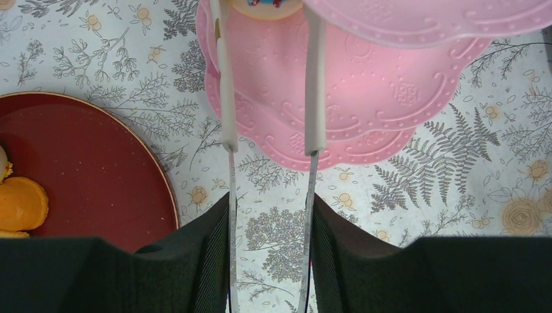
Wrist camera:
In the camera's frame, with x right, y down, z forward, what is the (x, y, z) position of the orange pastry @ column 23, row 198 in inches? (-11.1, 1.7, 12.1)
